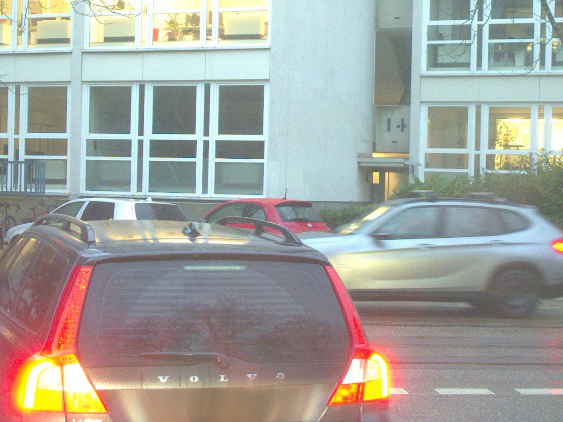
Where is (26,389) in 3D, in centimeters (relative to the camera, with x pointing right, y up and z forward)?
(-104, -72, 492)

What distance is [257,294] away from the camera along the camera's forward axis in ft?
16.8

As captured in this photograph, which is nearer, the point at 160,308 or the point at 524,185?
the point at 160,308

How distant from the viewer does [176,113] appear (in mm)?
35687

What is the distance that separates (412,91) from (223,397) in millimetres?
35771

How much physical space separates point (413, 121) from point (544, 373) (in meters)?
25.6

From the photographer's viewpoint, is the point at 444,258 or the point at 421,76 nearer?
the point at 444,258

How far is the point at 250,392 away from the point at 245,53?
24996mm

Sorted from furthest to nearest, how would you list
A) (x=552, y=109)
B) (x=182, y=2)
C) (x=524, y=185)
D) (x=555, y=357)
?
(x=552, y=109) → (x=182, y=2) → (x=524, y=185) → (x=555, y=357)

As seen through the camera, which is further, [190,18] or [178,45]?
[190,18]

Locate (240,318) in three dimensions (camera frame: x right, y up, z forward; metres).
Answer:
(-0.18, -0.45, 5.12)

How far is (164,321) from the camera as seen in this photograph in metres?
4.97

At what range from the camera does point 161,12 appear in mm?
30562

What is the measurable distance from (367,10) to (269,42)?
5.77 meters

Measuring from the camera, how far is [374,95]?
35638 millimetres

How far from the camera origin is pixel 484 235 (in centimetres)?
1548

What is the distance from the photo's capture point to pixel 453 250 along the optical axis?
15196 mm

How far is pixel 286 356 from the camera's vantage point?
5.07 metres

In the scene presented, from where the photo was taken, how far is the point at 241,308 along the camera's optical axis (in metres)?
5.13

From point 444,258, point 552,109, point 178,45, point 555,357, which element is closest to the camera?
point 555,357

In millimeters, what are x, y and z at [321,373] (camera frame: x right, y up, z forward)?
(172, -692, 5155)

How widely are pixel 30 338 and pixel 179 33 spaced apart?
86.4 ft

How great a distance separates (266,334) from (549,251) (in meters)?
10.8
